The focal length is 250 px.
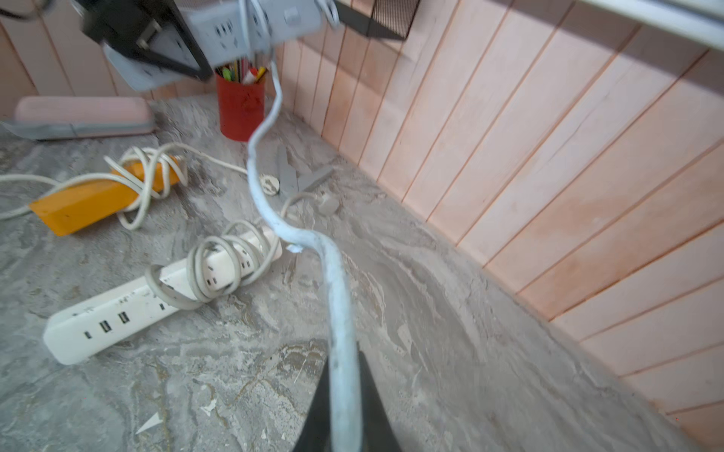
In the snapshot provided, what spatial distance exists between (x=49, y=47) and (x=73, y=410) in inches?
23.50

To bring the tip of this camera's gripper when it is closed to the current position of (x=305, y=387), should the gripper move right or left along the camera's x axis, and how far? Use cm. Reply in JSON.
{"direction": "left", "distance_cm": 4.8}

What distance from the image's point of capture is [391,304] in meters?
0.381

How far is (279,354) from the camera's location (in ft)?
0.989

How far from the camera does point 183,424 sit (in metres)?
0.242

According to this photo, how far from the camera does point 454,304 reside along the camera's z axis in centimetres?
40.9

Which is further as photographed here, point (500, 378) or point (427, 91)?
point (427, 91)

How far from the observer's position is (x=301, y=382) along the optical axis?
11.33 inches

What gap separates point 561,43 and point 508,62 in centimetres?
6.2

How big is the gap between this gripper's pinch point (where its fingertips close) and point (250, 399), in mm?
235

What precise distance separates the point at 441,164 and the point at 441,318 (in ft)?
0.894

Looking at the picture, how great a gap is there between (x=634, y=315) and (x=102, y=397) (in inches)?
26.80

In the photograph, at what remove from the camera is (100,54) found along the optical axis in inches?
20.18

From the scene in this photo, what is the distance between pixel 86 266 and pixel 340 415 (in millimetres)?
403

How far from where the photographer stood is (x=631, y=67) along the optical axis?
308 mm

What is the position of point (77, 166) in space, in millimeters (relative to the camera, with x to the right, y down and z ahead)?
(-430, -84, 402)

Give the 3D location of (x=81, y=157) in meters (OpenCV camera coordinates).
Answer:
(-0.436, -0.100, 0.414)

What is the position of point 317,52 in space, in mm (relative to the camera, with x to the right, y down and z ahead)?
(-69, -370, 588)

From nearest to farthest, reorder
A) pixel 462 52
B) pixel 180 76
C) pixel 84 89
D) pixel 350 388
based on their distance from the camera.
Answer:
pixel 350 388
pixel 180 76
pixel 462 52
pixel 84 89

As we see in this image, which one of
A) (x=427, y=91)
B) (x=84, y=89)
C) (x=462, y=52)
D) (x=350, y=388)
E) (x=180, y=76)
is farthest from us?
(x=84, y=89)

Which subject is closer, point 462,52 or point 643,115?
point 643,115

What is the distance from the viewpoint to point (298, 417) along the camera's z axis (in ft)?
0.873

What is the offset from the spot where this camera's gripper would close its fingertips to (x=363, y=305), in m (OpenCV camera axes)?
(0.022, 0.062, 0.273)

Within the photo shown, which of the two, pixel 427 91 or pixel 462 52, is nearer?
pixel 462 52

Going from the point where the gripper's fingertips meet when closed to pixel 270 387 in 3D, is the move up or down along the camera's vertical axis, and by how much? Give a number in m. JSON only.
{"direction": "down", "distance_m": 0.118}

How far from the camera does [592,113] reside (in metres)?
0.343

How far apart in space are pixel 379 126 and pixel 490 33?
0.784 ft
